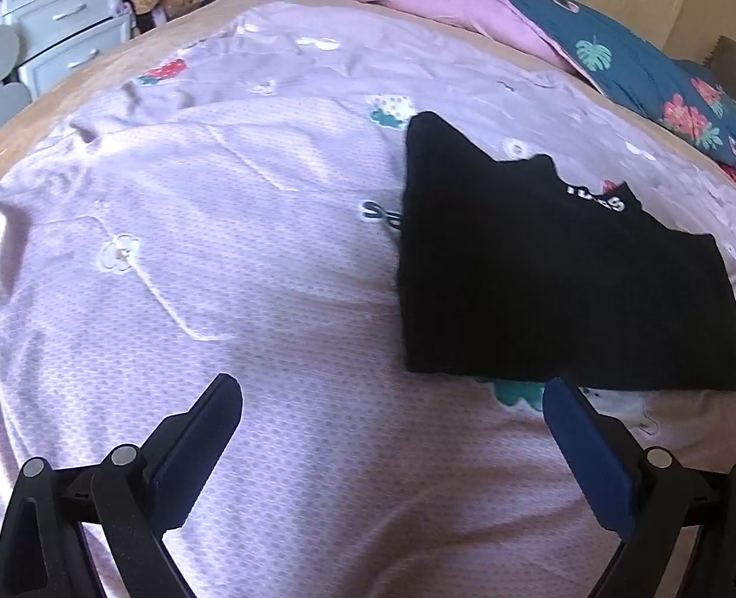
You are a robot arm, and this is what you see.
Between point [182, 11] and point [322, 132], how far is it?
(a) 3173mm
(b) 1508mm
b
Tell me how far it is between point [402, 352] and point [575, 92].
(a) 700mm
(b) 1326mm
a
is point [402, 352] behind point [235, 154] depth-wise
(a) No
(b) Yes
a
Looking at this photo, would you say point [575, 92] is nearer to the camera than point [182, 11]?
(a) No
(b) Yes
b
When you look at this photo, can you tell me which of the two, point [322, 132] or point [550, 567], is positioned farther away from the camera that took it?
(a) point [322, 132]
(b) point [550, 567]
a
Roughly how far is point [150, 49] from point [235, 154] in the actual scene?
(a) 189mm
(b) 387mm
b
Point [150, 49] — depth?
(a) 718mm
(b) 410mm
b
